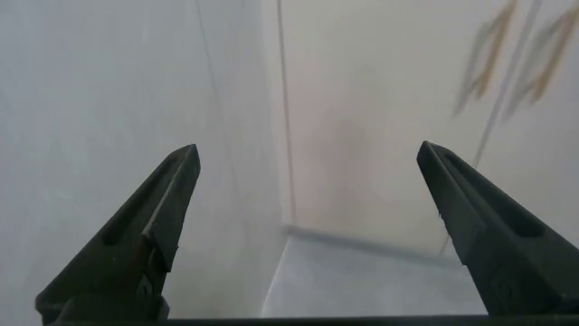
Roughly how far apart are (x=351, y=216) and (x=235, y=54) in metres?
0.493

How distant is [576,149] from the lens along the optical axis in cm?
54.2

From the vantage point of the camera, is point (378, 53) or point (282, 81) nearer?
point (378, 53)

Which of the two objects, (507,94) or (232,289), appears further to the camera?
(232,289)

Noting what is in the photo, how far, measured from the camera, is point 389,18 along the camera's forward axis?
1.631ft

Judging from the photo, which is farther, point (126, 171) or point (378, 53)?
point (378, 53)

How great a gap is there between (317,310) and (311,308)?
17mm

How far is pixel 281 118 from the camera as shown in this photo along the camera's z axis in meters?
0.664

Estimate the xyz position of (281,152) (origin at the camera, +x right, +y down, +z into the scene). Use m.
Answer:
(-0.015, -0.033, 0.714)

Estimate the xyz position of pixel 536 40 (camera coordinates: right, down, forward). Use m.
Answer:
(0.389, -0.198, 0.461)

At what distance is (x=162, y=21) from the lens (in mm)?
360

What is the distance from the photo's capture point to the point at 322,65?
0.573 m

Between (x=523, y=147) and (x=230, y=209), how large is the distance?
57.0 cm

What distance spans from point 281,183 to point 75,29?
1.823 ft

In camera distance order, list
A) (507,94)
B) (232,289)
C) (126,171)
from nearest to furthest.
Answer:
(126,171) < (507,94) < (232,289)

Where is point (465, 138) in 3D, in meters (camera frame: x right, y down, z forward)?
(0.350, -0.056, 0.581)

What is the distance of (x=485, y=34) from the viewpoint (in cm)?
47.4

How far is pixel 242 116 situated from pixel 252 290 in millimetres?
418

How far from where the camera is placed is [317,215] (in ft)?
2.646

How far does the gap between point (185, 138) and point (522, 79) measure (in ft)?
1.838

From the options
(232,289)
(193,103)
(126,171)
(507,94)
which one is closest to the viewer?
(126,171)

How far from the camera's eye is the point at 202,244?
0.478 m

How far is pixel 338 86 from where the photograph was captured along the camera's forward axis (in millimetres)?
588
